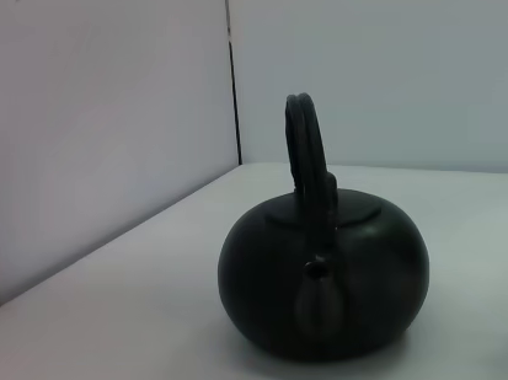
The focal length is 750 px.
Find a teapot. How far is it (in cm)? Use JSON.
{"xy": [325, 267], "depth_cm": 40.0}
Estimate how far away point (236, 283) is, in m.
0.443
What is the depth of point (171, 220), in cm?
73.9
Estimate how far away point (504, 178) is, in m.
0.831
